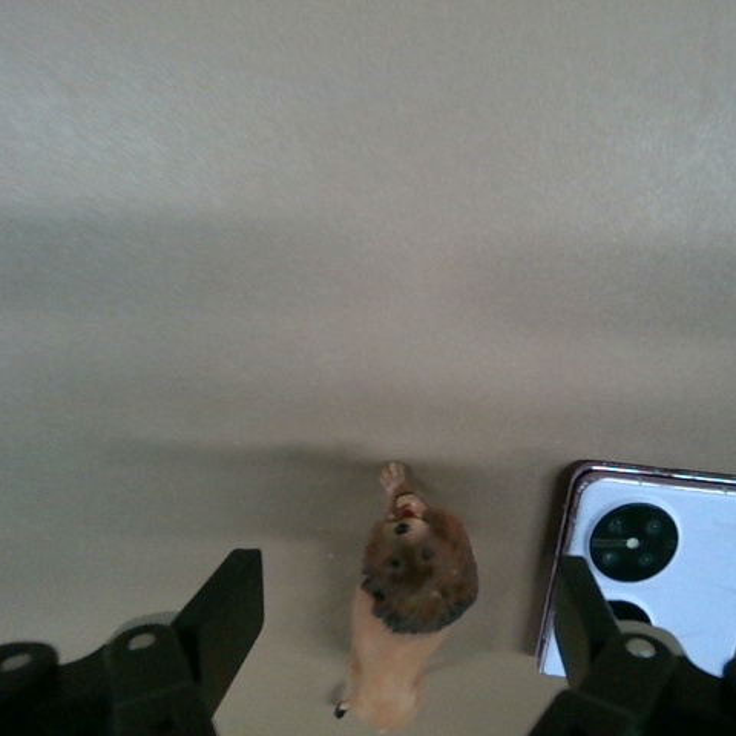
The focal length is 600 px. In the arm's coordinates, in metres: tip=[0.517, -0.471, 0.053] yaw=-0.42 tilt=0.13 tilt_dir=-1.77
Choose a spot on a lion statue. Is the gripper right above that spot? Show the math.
Lion statue: at (396, 667)
Spot straight below the gripper: (409, 599)
Gap right in the image: about -0.005 m
Gap up in the image: about -0.028 m
Image right, in the arm's axes = (cos(yaw), sin(yaw)) = (cos(-0.42), sin(-0.42)) = (0.913, -0.408)
Image up, in the arm's axes = (-sin(yaw), cos(yaw)) = (0.408, 0.913)
Move = gap right * image right + gap up * image up = -0.005 * (0.913, -0.408) + (-0.028) * (0.408, 0.913) = (-0.016, -0.024) m
New position = tip + move = (0.517, -0.471) + (-0.016, -0.024) = (0.501, -0.495) m
Length of the move = sqrt((-0.016)^2 + (-0.024)^2) = 0.029 m
Lined up (within 0.02 m)? 0.029 >= 0.02, so no
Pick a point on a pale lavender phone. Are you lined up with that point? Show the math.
Pale lavender phone: at (672, 569)
Spot straight below the gripper: (409, 599)
Gap right in the image: about 0.093 m
Gap up in the image: about -0.019 m (measured parallel to the ground, though from here the point appears above the landing spot)
Image right, in the arm's axes = (cos(yaw), sin(yaw)) = (cos(-0.42), sin(-0.42)) = (0.913, -0.408)
Image up, in the arm's axes = (-sin(yaw), cos(yaw)) = (0.408, 0.913)
Move = gap right * image right + gap up * image up = 0.093 * (0.913, -0.408) + (-0.019) * (0.408, 0.913) = (0.077, -0.055) m
New position = tip + move = (0.517, -0.471) + (0.077, -0.055) = (0.594, -0.526) m
Length of the move = sqrt(0.077^2 + (-0.055)^2) = 0.095 m
Lined up (within 0.02 m)? 0.095 >= 0.02, so no
